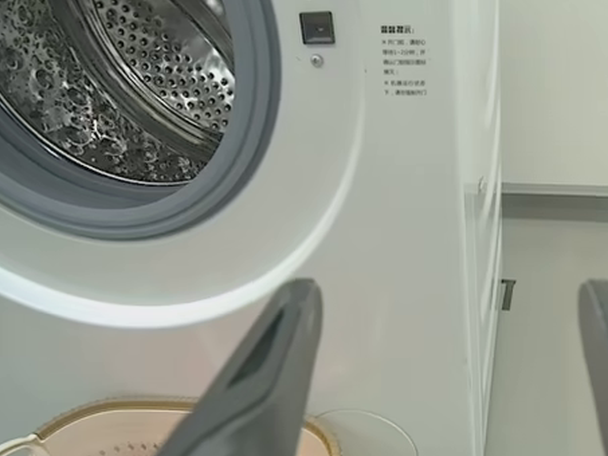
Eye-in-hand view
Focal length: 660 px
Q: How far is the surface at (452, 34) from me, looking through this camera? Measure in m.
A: 0.390m
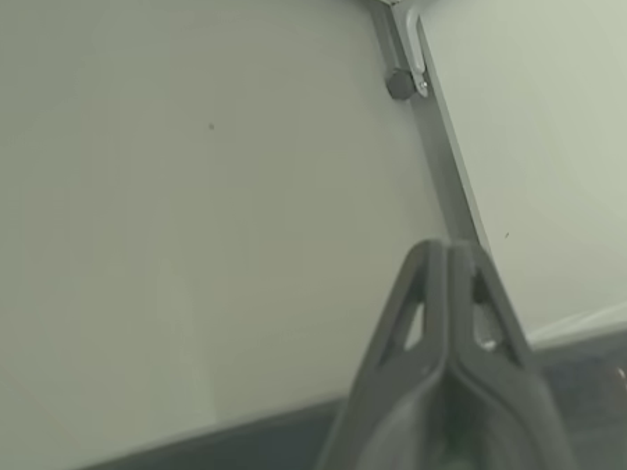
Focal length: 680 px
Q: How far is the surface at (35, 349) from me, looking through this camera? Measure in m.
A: 0.610m
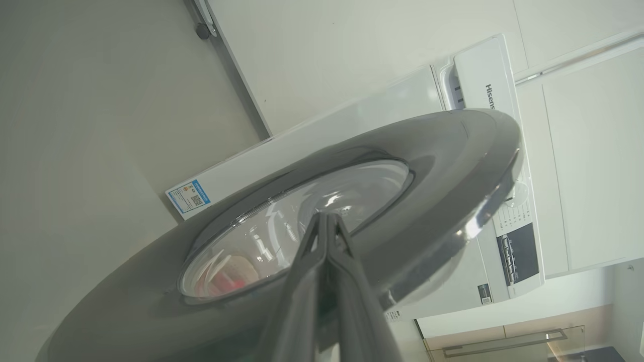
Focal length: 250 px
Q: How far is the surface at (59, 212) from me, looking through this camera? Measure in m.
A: 0.441m
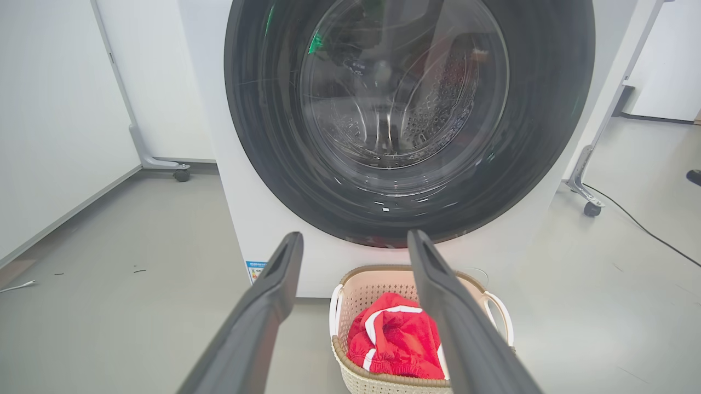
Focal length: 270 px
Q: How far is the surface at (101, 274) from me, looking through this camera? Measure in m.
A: 0.653m
